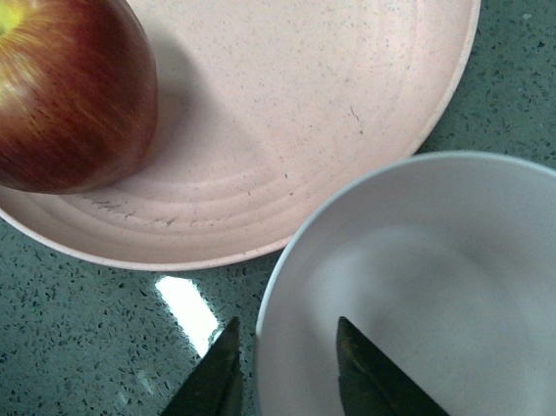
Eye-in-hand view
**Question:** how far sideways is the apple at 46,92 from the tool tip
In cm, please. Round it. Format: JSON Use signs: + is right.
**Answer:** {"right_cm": -6}

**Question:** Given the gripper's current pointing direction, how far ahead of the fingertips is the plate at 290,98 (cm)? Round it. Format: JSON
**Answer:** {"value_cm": 10}

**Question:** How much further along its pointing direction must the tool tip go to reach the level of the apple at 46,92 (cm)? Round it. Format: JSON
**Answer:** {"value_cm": 3}

